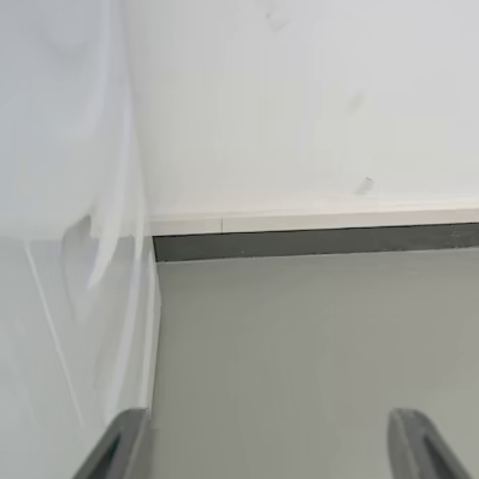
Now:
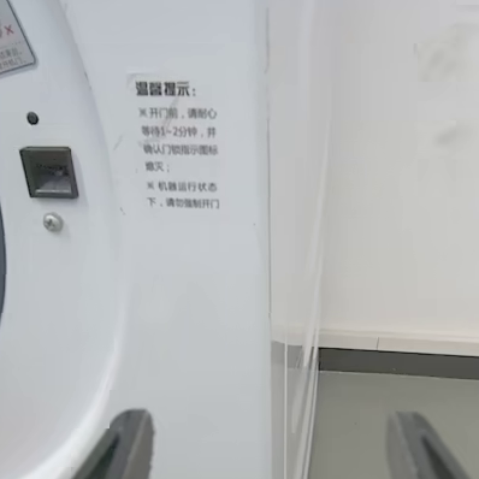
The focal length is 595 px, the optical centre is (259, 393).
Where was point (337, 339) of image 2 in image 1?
[174, 225]
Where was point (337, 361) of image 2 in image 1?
[175, 250]
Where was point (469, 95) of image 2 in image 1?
out of view
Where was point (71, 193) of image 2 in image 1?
out of view
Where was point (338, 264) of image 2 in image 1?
[160, 136]
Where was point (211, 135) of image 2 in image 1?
out of view
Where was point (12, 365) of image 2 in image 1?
out of view
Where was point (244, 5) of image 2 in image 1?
out of view
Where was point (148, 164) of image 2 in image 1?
out of view
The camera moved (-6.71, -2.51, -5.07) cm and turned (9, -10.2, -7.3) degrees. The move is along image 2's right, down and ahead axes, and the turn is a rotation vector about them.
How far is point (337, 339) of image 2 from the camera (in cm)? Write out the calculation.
Match in image 1: (174, 225)
Lens distortion: small
Corrected for the turn = (174, 225) rotated by (-9, 10.2, 7.3) degrees = (297, 321)
Disparity in x = 297 - 337 = -40 px
Pixels from centre = 297 - 259 = 38 px
Depth = (focal length · move right - pixels from centre · move ahead) / disparity = (595 · (-6.71) - 38 · (-5.07)) / (-40) = (-3992.45 - (-192.66)) / (-40) = -3799.79 / (-40) = 95.0 cm
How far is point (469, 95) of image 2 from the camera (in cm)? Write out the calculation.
Match in image 1: out of view, so can't triangulate
Depth ≈ 72.4 cm
